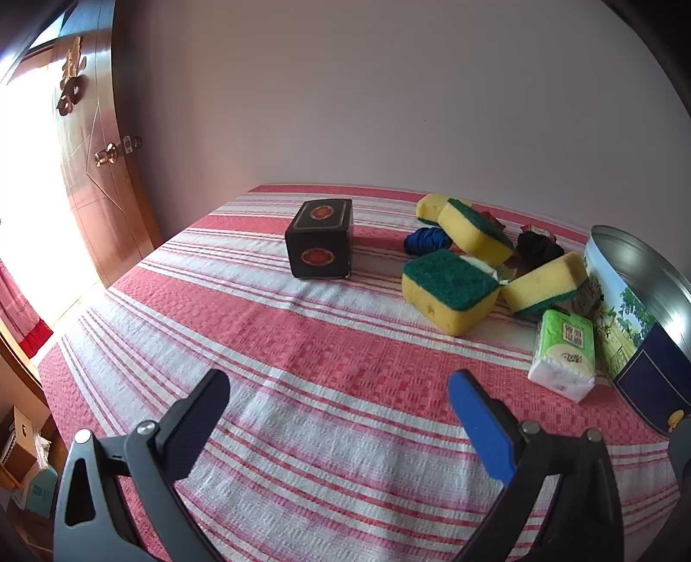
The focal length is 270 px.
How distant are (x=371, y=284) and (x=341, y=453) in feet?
0.491

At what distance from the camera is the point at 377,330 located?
0.194 m

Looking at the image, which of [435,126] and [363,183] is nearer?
[435,126]

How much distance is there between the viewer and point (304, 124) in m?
0.397

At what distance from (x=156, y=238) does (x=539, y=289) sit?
29.32 inches

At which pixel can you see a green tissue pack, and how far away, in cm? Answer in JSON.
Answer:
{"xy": [564, 355], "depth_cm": 12.4}

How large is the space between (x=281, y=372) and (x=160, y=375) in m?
0.100

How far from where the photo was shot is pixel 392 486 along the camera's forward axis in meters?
0.108

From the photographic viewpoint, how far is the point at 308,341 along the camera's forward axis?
0.189m

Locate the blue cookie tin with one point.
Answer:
[639, 329]

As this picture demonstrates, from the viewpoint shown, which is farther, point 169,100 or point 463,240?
point 169,100

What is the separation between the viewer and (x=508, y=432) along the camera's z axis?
0.063m

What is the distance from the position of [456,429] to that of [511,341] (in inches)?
3.56

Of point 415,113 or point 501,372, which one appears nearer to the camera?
point 501,372

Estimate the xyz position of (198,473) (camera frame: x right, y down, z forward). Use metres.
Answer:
(-0.079, 0.099, 0.111)

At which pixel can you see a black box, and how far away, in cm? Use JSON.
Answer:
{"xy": [322, 240], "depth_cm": 21.5}

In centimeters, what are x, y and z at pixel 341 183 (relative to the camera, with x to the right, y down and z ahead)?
(0.5, -20.9, 45.3)

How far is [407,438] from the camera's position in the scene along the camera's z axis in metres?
0.129

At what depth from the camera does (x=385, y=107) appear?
13.46 inches

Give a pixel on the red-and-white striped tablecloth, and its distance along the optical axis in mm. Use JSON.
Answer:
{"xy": [302, 346], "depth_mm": 185}

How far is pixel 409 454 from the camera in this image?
4.78 inches
